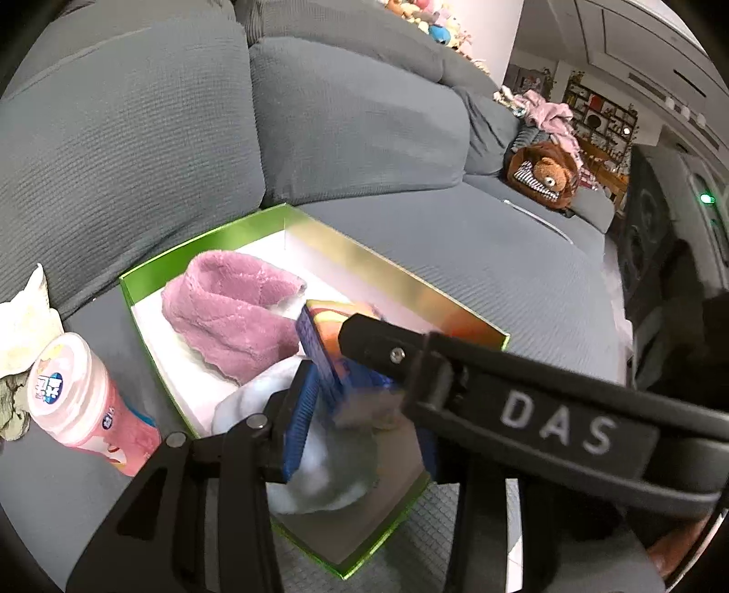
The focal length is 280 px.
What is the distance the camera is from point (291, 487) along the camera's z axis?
0.309 ft

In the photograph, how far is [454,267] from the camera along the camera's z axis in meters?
0.404

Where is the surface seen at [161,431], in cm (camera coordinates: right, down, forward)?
(-16.2, 10.5, 15.9)

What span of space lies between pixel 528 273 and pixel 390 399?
441 millimetres

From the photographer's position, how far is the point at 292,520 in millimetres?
133

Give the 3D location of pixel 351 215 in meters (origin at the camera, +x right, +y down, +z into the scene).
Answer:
(-0.024, -0.142, 0.465)

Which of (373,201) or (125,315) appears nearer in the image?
(125,315)

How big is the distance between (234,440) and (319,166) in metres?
0.468

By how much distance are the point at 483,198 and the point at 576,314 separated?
46.3cm

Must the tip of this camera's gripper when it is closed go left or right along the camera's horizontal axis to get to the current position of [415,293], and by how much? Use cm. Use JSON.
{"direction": "right", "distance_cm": 4.3}

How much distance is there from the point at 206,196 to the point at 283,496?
0.364m

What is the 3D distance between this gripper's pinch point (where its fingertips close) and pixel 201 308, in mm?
117

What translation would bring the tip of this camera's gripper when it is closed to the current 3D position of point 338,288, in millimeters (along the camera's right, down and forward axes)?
(-28, -45, 168)

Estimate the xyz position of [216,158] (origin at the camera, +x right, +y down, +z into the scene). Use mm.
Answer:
(-200, -188, 304)

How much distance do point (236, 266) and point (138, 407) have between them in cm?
15.5

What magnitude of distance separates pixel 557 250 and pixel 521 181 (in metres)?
0.509

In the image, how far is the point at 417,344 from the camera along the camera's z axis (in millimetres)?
88

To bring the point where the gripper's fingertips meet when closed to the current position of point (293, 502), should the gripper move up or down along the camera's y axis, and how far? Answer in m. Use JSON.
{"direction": "down", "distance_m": 0.051}

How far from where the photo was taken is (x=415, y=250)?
41.9cm

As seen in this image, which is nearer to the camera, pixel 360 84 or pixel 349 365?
pixel 349 365

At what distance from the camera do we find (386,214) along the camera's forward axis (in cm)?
49.3

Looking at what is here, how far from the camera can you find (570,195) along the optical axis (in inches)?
34.52

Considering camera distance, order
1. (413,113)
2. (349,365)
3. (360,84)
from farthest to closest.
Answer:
(413,113) → (360,84) → (349,365)

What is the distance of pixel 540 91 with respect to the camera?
2685mm

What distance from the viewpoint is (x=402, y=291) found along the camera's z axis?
24.4 centimetres

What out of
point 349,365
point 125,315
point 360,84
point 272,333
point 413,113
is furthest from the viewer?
point 413,113

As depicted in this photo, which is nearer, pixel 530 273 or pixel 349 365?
pixel 349 365
